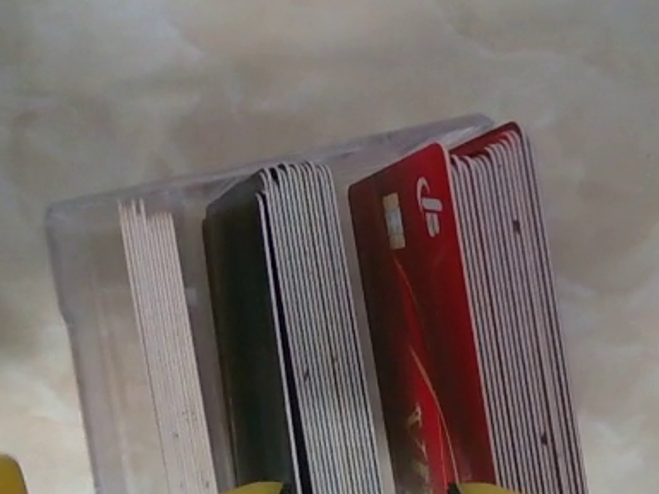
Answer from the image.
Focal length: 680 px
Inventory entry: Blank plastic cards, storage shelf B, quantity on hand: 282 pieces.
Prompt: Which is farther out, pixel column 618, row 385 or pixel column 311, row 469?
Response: Pixel column 618, row 385.

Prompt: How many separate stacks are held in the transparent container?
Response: Three stacks

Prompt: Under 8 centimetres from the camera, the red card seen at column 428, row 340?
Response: no

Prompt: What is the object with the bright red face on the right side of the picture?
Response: It is a red plastic card with a white logo and a chip.

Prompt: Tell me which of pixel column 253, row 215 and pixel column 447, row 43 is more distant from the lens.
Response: Looks like pixel column 447, row 43.

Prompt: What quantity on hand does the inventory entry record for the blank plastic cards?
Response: 282 pieces

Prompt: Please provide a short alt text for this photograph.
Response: A clear plastic holder containing stacks of cards rests on a pale, marbled surface.

